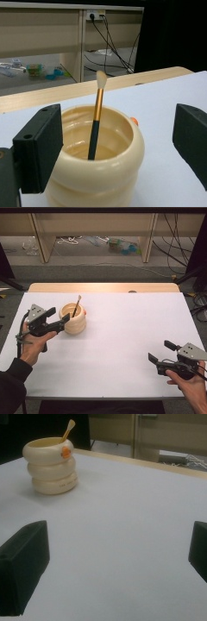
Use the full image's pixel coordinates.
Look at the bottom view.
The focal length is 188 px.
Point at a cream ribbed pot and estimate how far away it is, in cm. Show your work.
Position in the image: (50, 466)
Edges: (27, 468), (75, 462)
Size in pixels = √((75 − 27)² + (468 − 462)²) = 48 px
True size ≈ 9.6 cm
Distance from the camera = focal length × true size / size in pixels = 188 × 9.6 / 48 = 37.6 cm
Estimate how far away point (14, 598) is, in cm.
6.7
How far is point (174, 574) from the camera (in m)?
0.224
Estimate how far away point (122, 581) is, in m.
0.220
